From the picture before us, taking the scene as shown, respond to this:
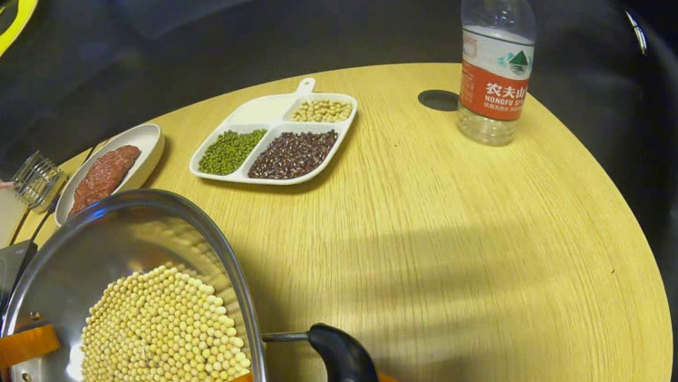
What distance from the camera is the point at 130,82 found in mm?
413

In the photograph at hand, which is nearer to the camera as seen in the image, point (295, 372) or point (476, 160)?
point (295, 372)

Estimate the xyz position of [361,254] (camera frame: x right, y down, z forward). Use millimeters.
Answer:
(15, 47, 188)

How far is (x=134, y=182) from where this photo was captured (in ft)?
0.93

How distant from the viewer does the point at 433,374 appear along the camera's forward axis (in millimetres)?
122

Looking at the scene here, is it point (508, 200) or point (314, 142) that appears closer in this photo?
point (508, 200)

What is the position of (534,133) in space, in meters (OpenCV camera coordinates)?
(0.212, -0.084, 0.264)

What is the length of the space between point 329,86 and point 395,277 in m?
0.33

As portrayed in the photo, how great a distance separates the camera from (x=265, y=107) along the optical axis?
347mm

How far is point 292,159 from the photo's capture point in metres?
0.26

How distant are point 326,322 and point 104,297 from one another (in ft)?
0.65

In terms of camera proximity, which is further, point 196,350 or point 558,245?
point 558,245

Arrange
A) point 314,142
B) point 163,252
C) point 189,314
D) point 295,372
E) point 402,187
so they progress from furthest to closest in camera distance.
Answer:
point 314,142, point 402,187, point 163,252, point 189,314, point 295,372

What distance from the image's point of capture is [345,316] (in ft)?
0.51

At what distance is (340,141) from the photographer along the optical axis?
25.6 centimetres

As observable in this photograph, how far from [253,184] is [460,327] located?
0.21 metres

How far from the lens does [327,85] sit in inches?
15.79

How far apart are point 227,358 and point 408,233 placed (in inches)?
5.94

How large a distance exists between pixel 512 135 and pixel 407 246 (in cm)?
17.4

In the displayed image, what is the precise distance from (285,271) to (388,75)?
35.6 cm

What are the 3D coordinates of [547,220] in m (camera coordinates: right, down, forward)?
(0.162, 0.015, 0.185)

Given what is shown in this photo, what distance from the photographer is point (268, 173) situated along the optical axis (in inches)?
9.68

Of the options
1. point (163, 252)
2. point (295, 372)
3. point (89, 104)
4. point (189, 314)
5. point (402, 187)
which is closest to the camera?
point (295, 372)
